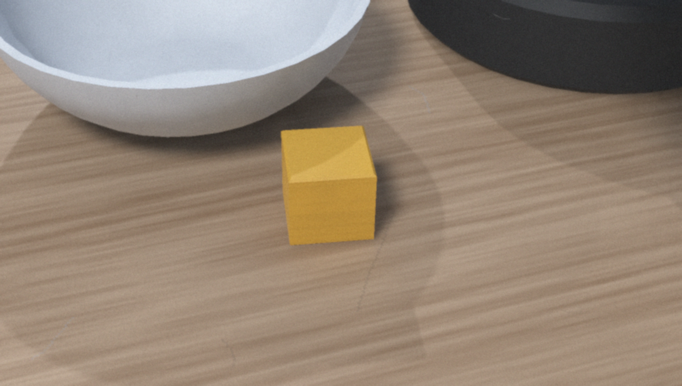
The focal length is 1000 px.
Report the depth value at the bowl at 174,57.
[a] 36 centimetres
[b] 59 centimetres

a

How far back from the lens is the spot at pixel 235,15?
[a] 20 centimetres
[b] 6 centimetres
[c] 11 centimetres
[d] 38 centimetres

d

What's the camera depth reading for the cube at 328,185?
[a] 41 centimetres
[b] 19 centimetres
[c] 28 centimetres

c

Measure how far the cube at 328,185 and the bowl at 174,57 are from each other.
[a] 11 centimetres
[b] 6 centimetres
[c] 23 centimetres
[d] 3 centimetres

a

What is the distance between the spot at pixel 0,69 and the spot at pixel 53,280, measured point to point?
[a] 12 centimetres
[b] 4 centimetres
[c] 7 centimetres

a

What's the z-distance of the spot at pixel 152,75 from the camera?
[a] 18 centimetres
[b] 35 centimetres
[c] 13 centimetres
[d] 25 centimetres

b

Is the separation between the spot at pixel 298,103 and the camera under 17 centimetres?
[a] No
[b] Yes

a

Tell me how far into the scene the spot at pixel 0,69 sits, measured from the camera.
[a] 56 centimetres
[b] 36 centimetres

b

